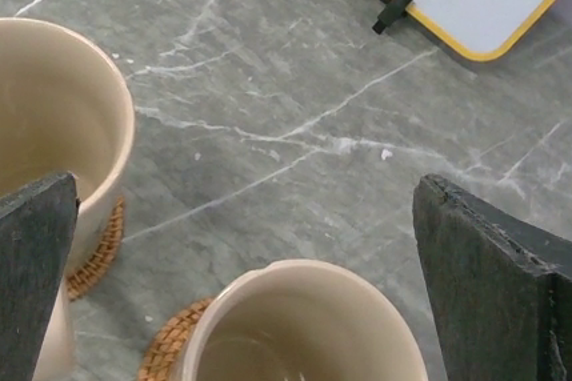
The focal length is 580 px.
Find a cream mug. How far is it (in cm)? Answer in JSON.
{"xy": [300, 364], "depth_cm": 31.3}
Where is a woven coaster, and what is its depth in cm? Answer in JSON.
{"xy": [84, 277], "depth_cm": 33.3}
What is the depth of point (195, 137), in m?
0.396
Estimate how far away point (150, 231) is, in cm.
35.9
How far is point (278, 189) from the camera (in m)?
0.395
